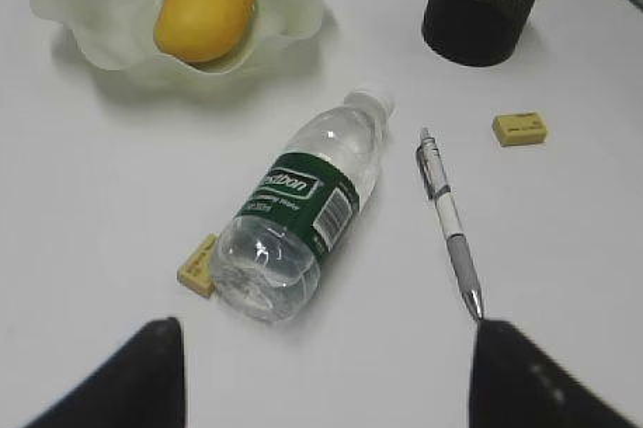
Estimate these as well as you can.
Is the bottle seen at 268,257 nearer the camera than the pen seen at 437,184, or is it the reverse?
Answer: bottle
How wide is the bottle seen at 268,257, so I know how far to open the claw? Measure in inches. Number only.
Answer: 2.1
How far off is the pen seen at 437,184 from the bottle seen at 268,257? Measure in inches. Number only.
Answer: 5.7
